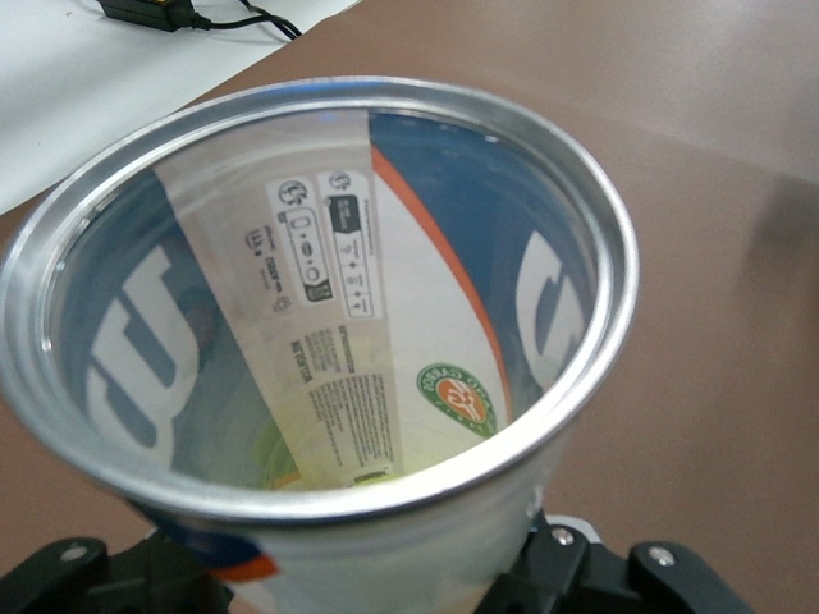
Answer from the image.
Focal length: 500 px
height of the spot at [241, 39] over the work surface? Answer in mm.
It's 0 millimetres up.
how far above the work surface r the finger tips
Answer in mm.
The tips are 75 millimetres up.
